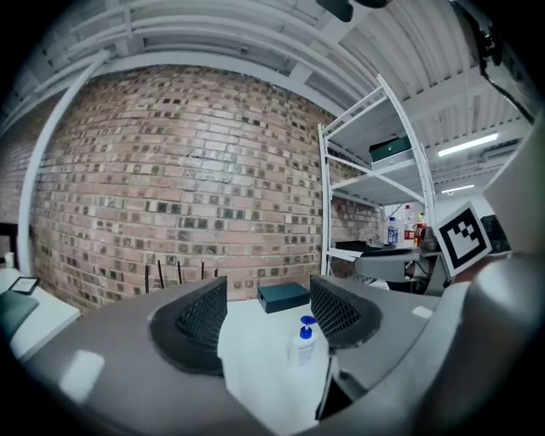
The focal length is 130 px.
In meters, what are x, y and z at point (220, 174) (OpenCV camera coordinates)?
(-0.264, -0.208, 0.621)

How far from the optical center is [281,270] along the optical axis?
0.703 metres

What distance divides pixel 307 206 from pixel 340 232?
36.9 centimetres

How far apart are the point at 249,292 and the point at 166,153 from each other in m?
0.843

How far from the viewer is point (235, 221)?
0.631 m

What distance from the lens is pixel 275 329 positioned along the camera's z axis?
39.0 centimetres

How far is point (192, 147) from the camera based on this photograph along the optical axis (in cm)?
56.7

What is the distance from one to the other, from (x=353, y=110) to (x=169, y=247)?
4.310ft

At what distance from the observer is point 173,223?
0.511 meters

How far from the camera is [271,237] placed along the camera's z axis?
69.9 centimetres

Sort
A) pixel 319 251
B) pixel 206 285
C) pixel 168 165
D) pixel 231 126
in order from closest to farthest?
pixel 206 285 < pixel 168 165 < pixel 231 126 < pixel 319 251

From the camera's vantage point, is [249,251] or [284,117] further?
[284,117]

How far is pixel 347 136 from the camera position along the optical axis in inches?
32.83

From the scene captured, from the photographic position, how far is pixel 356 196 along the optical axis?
968 mm

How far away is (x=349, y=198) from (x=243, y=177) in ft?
2.771

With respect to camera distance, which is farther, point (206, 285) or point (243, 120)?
point (243, 120)

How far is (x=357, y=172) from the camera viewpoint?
1139mm

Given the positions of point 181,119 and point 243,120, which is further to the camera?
point 243,120

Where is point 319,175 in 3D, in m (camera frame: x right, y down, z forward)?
(0.351, -0.292, 0.897)

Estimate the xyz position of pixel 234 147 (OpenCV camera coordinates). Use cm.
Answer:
(-21.1, -38.1, 66.1)

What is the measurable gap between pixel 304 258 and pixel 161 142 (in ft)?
3.476

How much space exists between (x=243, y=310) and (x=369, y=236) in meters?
1.299

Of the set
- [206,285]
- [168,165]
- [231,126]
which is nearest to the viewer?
[206,285]
